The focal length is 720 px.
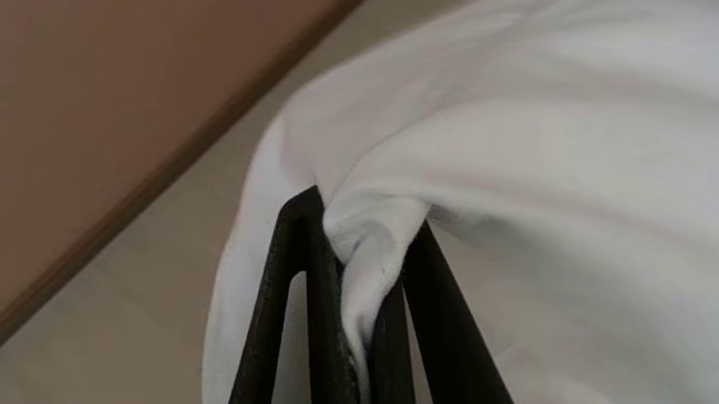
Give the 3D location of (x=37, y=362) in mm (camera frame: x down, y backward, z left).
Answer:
(231, -985, 464)

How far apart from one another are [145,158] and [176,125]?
0.219 ft

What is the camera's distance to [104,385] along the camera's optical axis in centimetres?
95.1

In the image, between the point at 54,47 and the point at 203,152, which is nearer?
the point at 54,47

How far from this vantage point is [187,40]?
3.214 feet

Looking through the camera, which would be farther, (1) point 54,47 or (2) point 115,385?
(2) point 115,385

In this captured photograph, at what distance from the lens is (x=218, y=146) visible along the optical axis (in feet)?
3.70

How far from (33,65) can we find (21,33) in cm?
4.4

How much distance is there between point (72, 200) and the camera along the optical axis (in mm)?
960

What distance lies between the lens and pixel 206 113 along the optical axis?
1.08m

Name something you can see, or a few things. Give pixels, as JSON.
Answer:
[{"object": "duvet", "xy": [625, 165]}]

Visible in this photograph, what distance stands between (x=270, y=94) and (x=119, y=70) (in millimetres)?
290

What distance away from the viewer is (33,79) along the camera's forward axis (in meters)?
0.82

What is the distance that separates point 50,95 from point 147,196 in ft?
0.83

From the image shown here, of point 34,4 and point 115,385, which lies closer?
point 34,4

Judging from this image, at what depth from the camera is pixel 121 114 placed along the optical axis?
3.130ft

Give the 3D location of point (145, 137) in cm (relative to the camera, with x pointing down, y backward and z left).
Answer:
(-9.2, -100.8, 30.5)

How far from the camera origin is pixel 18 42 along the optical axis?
0.78m
